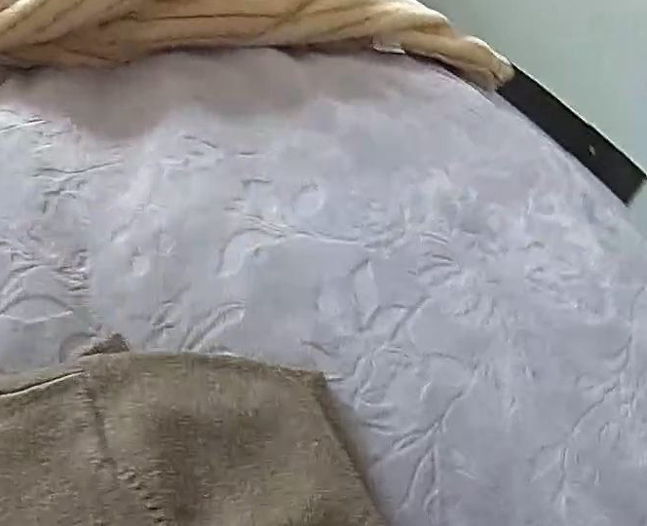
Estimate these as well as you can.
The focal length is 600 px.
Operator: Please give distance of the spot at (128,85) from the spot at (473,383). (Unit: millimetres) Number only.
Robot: 350
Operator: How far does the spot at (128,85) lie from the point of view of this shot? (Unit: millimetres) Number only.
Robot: 460
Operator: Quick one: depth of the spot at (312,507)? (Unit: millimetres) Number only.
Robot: 222
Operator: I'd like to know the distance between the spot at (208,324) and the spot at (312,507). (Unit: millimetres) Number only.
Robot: 120
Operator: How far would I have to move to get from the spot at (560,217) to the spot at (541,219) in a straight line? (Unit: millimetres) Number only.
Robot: 20
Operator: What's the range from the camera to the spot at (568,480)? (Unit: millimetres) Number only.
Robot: 289
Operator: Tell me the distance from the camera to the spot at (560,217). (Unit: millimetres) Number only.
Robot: 426
